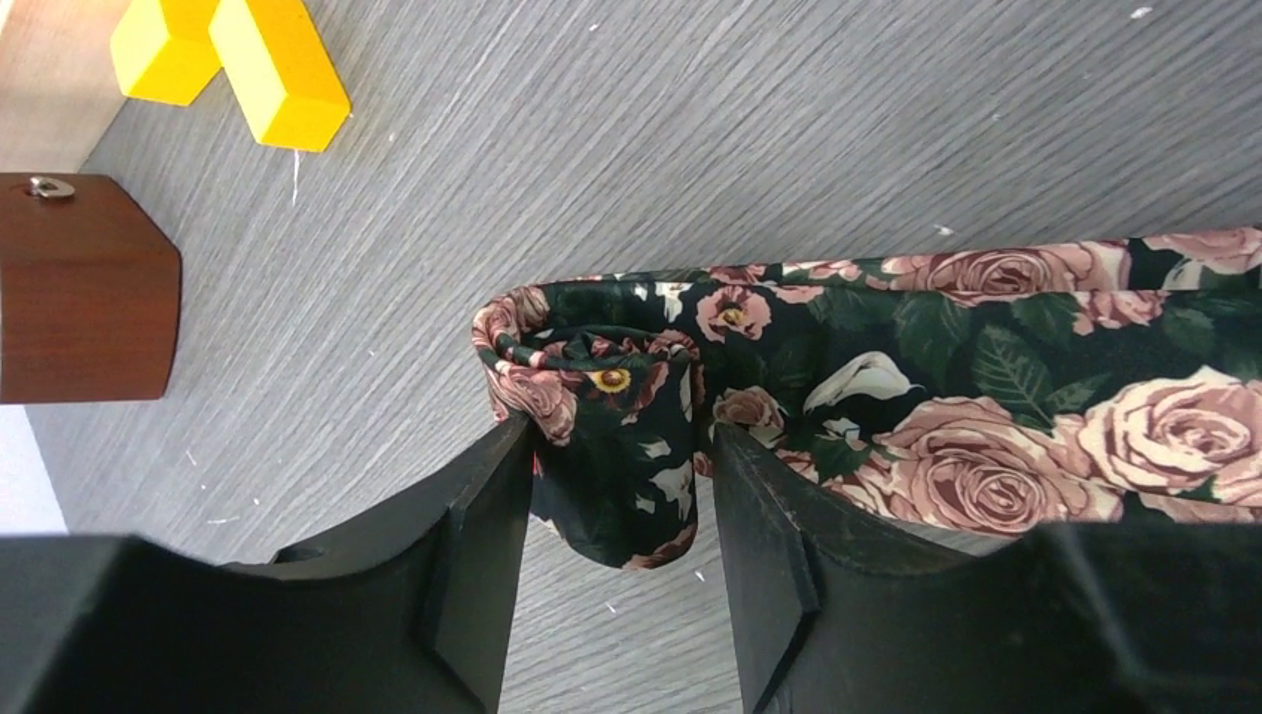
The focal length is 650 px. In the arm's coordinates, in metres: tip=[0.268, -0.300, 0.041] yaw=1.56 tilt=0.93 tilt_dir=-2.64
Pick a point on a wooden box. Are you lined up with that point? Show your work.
Wooden box: at (90, 259)
Where the gripper would land if lowered straight down: (617, 437)
Gap right in the image ≈ -0.285 m
Gap up in the image ≈ 0.049 m
Image right, in the arm's axes = (cos(yaw), sin(yaw)) = (cos(1.56), sin(1.56)) = (0.011, 1.000)
Image up, in the arm's axes = (-sin(yaw), cos(yaw)) = (-1.000, 0.011)
Move = gap right · image right + gap up · image up = -0.285 · (0.011, 1.000) + 0.049 · (-1.000, 0.011) = (-0.052, -0.284) m
Target = tip + move = (0.268, -0.300) + (-0.052, -0.284) = (0.216, -0.584) m
Length of the move = √((-0.052)² + (-0.284)²) = 0.289 m
Lined up (within 0.02 m)? 0.289 ≥ 0.02, so no
